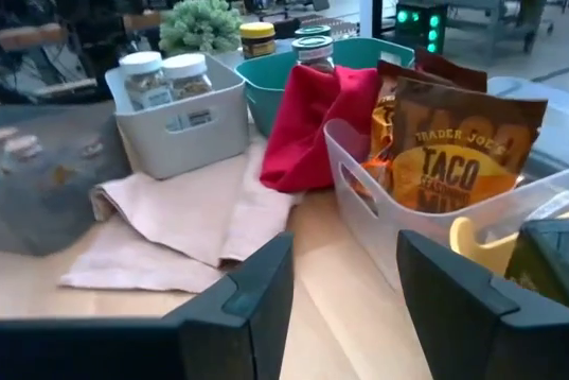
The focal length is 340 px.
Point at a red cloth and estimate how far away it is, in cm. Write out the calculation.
Location: (323, 97)
Edges: (303, 190), (339, 67)
Apparent size = √((339 − 303)² + (190 − 67)²) = 128 px
Real size ≈ 11.2 cm
Depth = focal length × real size ÷ apparent size = 340 × 11.2 ÷ 128 = 29.7 cm
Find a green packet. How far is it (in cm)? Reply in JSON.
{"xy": [568, 264], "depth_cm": 13.9}
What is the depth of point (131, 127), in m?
0.342
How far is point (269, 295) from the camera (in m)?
0.075
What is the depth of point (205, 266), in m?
0.271
